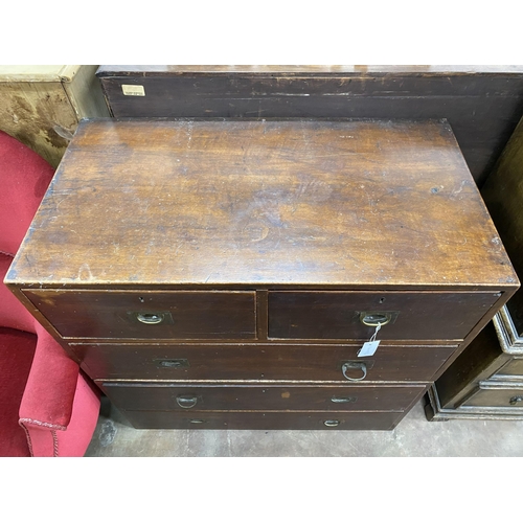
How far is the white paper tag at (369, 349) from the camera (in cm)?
90.9
